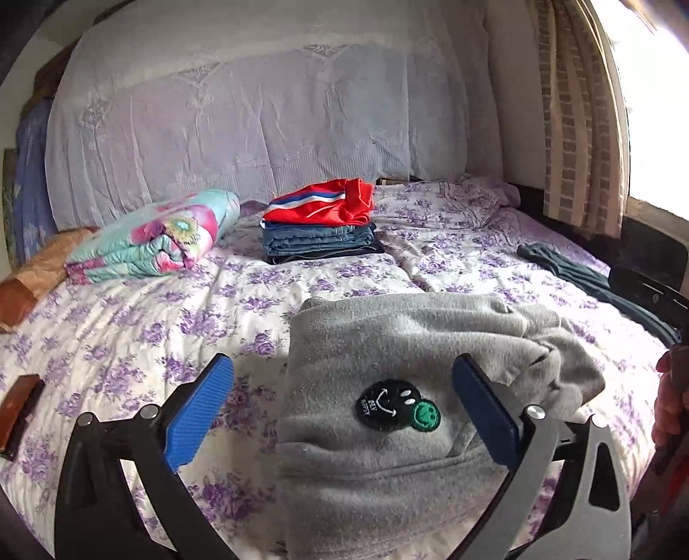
| larger camera distance the grey fleece pants near (387, 474) or pixel (215, 489) | pixel (215, 489) |
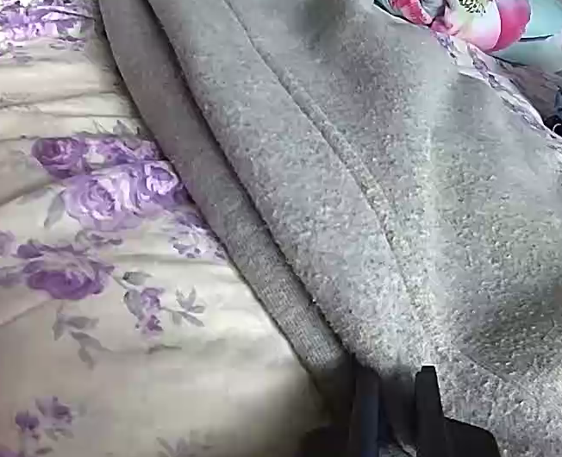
| larger camera distance the rolled floral blanket near (475, 2) or pixel (495, 375) | the rolled floral blanket near (475, 2) |
